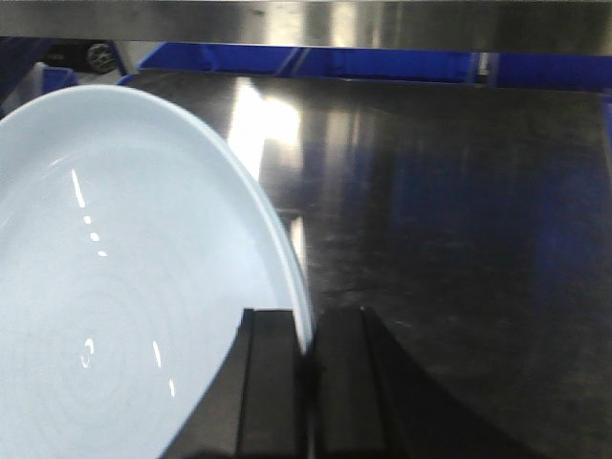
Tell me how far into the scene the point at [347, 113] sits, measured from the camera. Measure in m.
Depth: 0.549m.
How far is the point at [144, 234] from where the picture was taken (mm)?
181mm.
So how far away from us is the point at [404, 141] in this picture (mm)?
Maybe 496mm.
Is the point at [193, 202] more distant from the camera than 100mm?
Yep.
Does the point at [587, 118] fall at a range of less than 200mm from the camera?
Nope.
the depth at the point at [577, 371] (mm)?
Estimated at 299mm.
